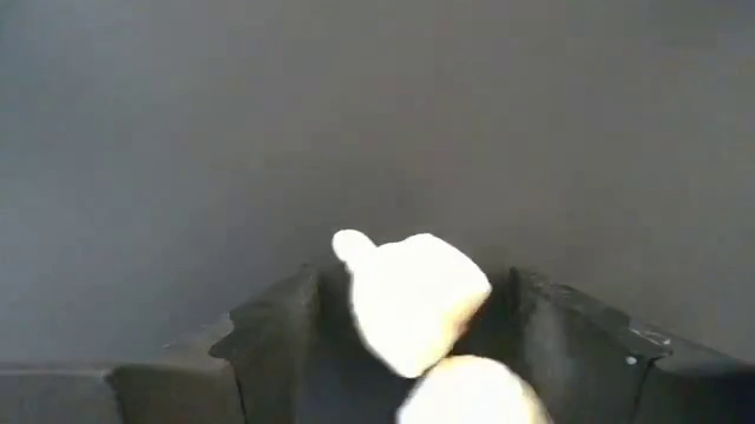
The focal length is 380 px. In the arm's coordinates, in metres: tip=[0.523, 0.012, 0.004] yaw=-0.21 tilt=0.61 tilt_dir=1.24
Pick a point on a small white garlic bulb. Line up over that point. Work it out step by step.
Small white garlic bulb: at (413, 299)
Going straight down, the gripper lands at: (416, 282)
Offset right in the image ≈ -0.003 m
Offset up in the image ≈ -0.006 m
Image right, in the arm's axes = (cos(yaw), sin(yaw)) = (cos(-0.21), sin(-0.21)) = (0.978, -0.208)
Image up, in the arm's axes = (-sin(yaw), cos(yaw)) = (0.208, 0.978)
Move = offset right * image right + offset up * image up = -0.003 * (0.978, -0.208) + (-0.006) * (0.208, 0.978) = (-0.004, -0.005) m
Goal = tip + move = (0.523, 0.012) + (-0.004, -0.005) = (0.519, 0.007) m
Length of the move = sqrt((-0.004)^2 + (-0.005)^2) = 0.006 m
Lined up already (within 0.02 m)? 0.006 < 0.02, so yes
